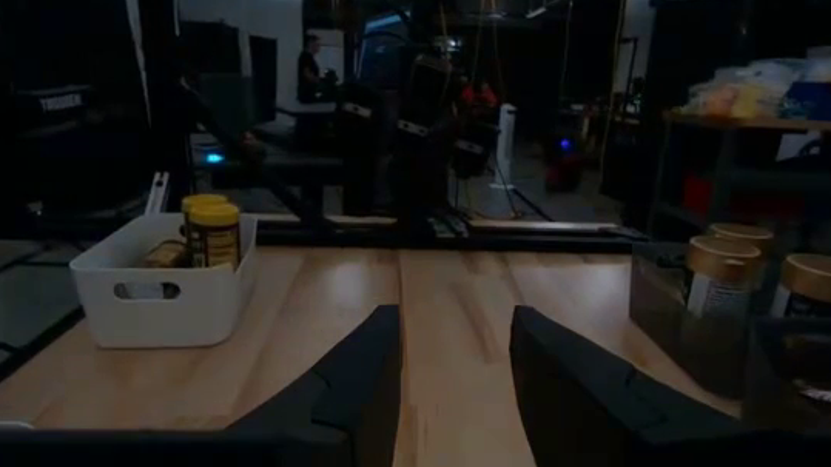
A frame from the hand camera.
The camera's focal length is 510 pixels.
> How far off are the gripper fingertips from the tan lid near <827, 278>? A rough figure will do.
434 millimeters
